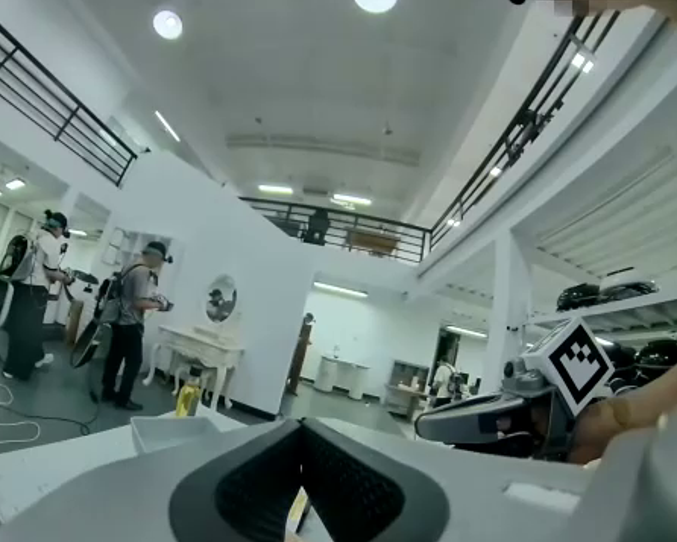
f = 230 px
What distance is the pan near column 176, row 433 from the camera at?
0.28 metres from the camera.
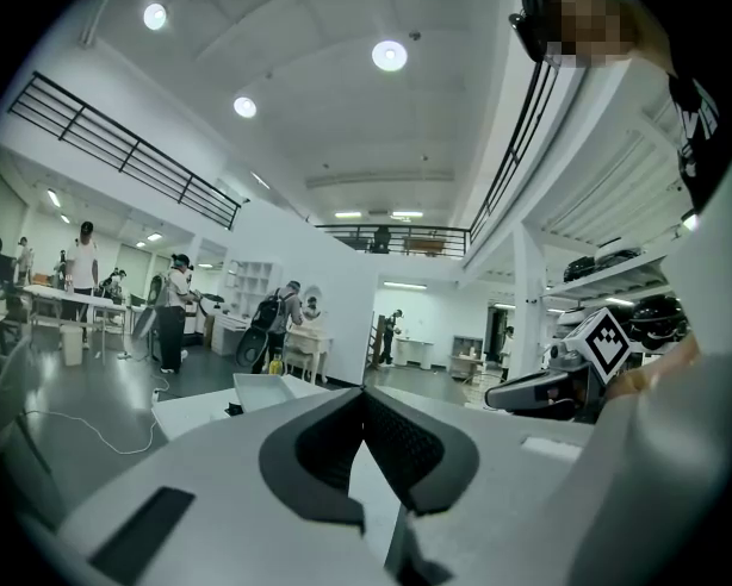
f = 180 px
What distance is the pan near column 270, row 392 from the camera at?
0.49 metres from the camera.
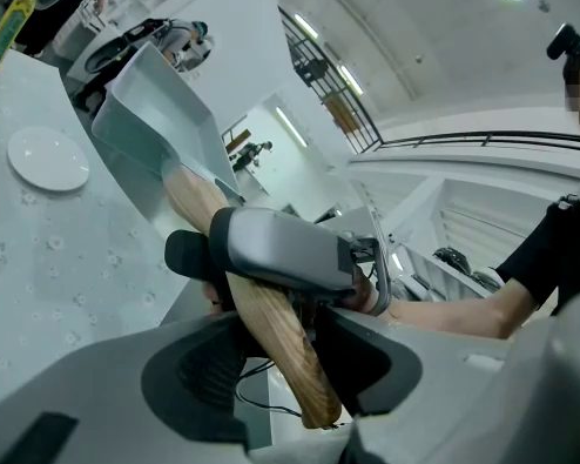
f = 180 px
What distance is point column 325, row 98 from the camera at?
3.23 metres from the camera.
